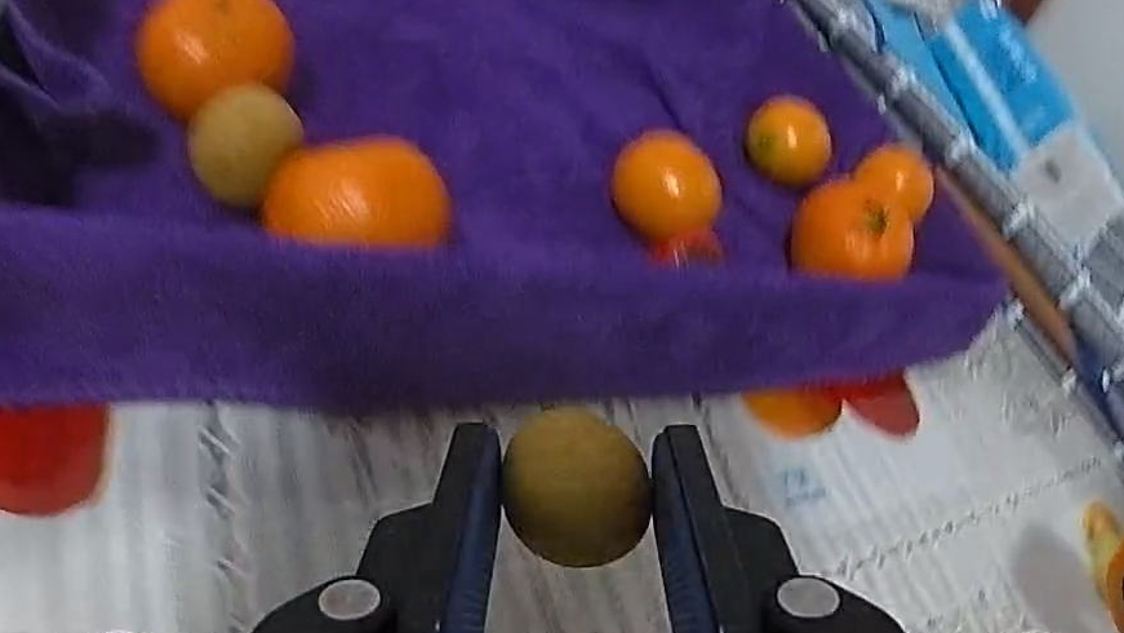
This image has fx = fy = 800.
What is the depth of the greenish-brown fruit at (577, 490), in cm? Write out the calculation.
Real span ≈ 2.5 cm
Endpoints: (577, 406), (577, 569)
Span in the image = 569 − 406 = 163 px
Depth = focal length × real span ÷ span in the image = 800 × 2.5 ÷ 163 = 12.3 cm
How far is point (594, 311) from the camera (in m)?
0.172
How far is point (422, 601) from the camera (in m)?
0.080
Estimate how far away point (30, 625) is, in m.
0.099
